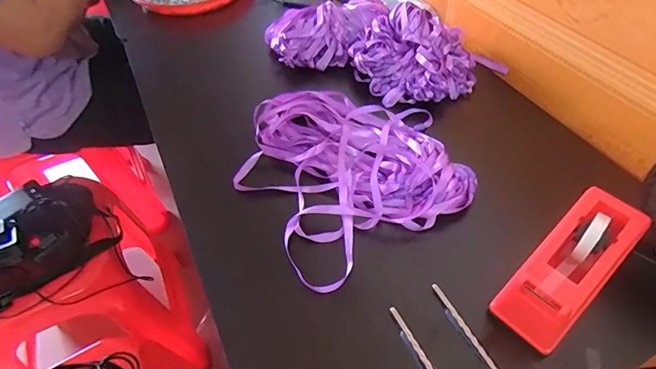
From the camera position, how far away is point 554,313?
1.054ft

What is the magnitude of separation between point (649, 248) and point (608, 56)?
9.21 inches

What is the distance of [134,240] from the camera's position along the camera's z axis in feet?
3.972

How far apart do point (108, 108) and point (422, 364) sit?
0.910m

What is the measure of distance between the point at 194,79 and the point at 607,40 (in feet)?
2.537

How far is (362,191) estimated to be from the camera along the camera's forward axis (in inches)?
18.80

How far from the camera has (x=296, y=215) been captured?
0.465 metres

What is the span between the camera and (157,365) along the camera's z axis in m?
0.750

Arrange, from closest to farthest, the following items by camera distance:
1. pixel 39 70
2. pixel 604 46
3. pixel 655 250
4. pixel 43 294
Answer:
1. pixel 655 250
2. pixel 604 46
3. pixel 43 294
4. pixel 39 70

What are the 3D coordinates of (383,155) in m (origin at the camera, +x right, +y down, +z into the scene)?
(0.070, -0.037, 0.515)

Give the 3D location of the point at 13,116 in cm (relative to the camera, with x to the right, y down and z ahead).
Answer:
(-68.8, -15.1, 94.7)

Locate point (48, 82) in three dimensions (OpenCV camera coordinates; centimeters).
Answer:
(-61.4, -22.5, 94.4)

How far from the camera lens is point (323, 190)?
0.498m

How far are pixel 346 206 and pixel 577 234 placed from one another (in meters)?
0.225

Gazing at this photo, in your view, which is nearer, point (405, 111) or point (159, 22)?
point (405, 111)

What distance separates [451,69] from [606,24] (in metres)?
0.189

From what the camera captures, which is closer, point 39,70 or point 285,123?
point 285,123

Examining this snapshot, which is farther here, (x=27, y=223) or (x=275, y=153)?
(x=27, y=223)

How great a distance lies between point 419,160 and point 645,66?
0.272 metres

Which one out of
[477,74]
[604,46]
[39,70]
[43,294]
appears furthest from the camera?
[39,70]

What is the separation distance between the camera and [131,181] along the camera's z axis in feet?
4.729

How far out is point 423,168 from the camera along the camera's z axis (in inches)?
19.15

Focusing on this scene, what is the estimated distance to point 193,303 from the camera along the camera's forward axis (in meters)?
1.171
